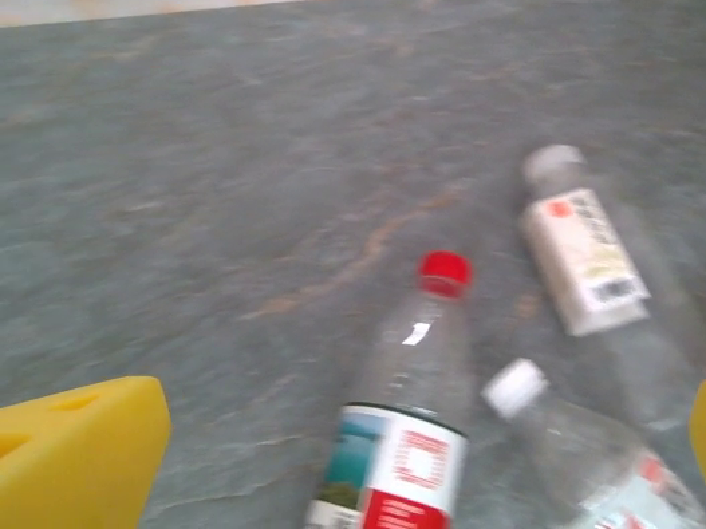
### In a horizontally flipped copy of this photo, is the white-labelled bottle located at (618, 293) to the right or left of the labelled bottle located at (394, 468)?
Left.

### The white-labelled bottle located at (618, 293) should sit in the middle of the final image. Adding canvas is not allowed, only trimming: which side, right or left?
Left.

